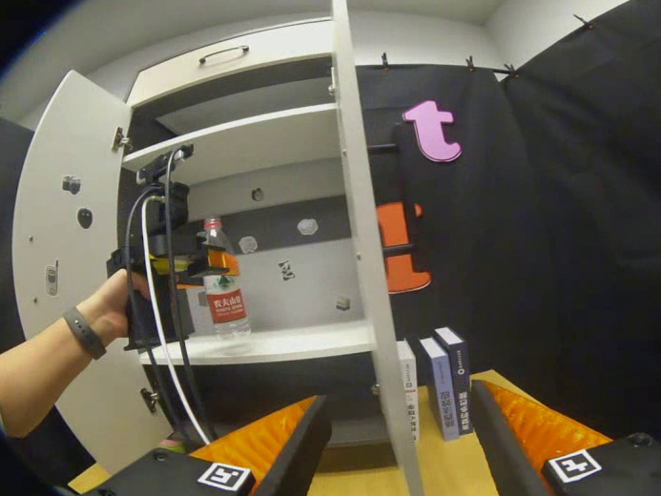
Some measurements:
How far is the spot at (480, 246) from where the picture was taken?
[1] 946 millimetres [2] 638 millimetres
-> [1]
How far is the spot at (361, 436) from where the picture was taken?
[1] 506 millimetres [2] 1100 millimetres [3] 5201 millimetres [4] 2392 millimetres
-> [1]
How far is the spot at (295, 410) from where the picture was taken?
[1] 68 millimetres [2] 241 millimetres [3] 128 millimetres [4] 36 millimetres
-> [3]
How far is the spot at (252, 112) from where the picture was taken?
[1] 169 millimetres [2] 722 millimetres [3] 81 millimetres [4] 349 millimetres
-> [2]
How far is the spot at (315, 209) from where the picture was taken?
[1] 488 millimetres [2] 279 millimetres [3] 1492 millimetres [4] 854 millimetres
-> [4]
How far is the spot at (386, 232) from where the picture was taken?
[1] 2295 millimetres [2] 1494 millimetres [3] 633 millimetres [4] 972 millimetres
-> [4]
